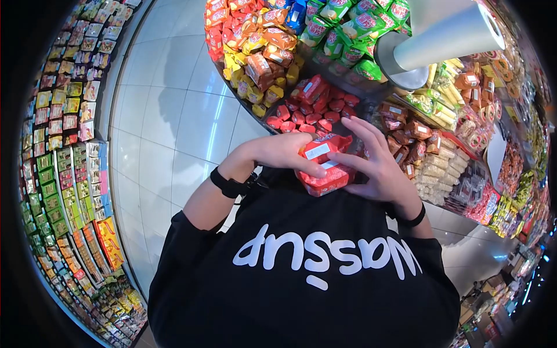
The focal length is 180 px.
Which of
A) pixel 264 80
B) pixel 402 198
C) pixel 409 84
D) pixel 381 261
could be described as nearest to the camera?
pixel 381 261

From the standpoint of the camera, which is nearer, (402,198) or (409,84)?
(402,198)

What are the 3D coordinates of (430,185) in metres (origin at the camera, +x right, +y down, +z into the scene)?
(0.662, 0.060, 0.647)

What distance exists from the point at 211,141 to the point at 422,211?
15.042 ft

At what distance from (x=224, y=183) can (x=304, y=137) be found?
158 mm

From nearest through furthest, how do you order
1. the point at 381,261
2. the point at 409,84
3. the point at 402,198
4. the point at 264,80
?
the point at 381,261, the point at 402,198, the point at 409,84, the point at 264,80

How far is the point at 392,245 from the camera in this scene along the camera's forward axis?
20.7 cm

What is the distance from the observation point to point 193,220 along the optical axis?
0.936ft

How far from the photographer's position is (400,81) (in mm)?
353

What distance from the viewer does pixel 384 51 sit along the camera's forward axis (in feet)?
1.06

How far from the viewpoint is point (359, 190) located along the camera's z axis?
11.67 inches

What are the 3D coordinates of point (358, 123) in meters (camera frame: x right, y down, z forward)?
(0.106, -0.077, 0.255)

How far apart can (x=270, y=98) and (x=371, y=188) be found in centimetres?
44.8

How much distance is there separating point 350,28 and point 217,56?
1.795 ft

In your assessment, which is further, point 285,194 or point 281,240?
point 285,194

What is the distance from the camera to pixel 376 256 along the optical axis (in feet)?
0.62

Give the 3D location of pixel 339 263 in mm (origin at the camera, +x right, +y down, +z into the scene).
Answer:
(58, 105, 183)

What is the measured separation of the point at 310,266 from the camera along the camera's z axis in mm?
174

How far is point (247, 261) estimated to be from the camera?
18.7 cm

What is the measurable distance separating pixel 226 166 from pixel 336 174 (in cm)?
17.9

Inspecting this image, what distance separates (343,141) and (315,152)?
0.176ft

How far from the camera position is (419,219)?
0.928 feet

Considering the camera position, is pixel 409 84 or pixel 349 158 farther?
pixel 409 84
